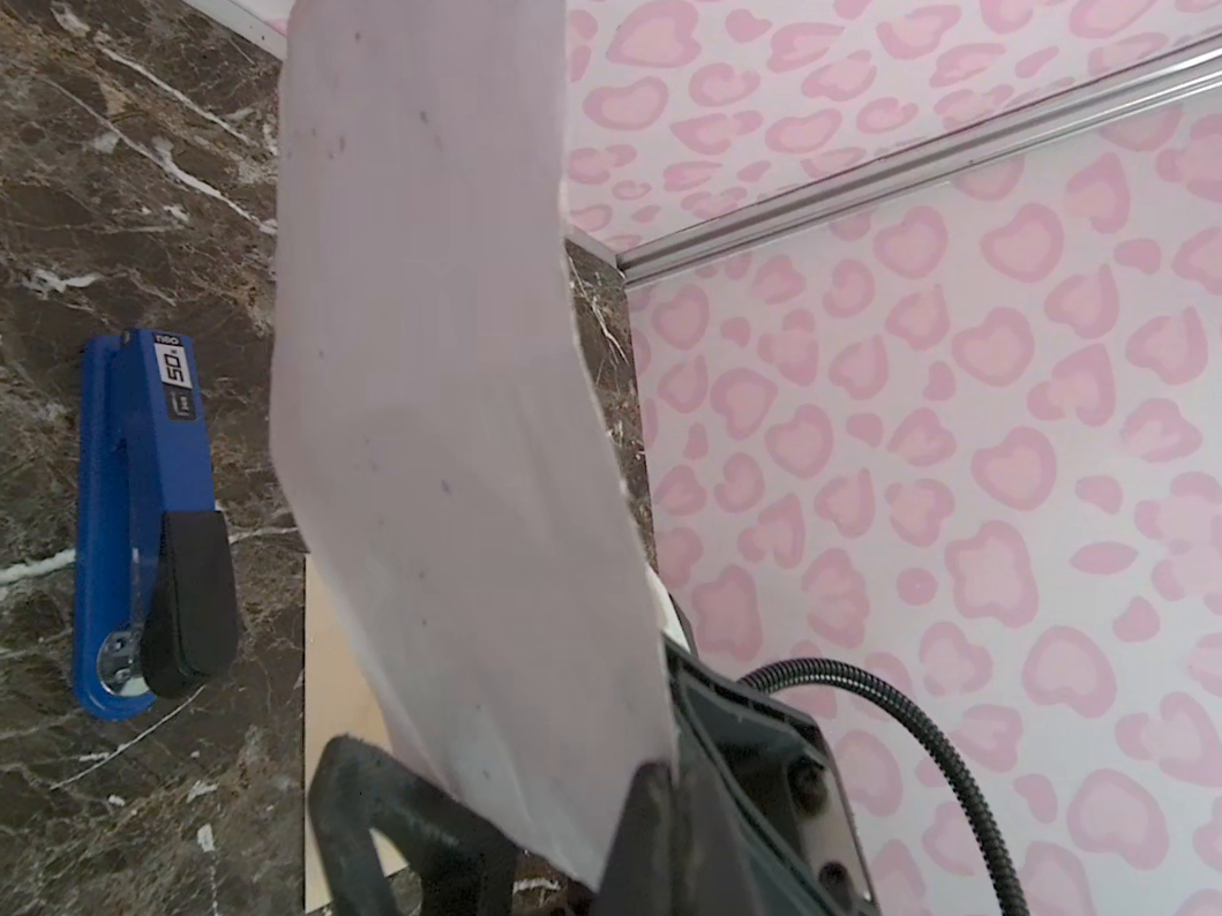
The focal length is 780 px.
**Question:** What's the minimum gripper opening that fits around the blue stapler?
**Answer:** 6.2 cm

